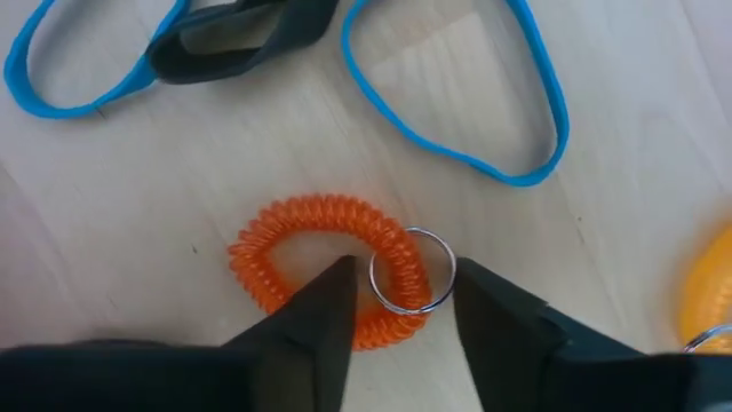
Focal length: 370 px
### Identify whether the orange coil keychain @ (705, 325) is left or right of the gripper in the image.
Right

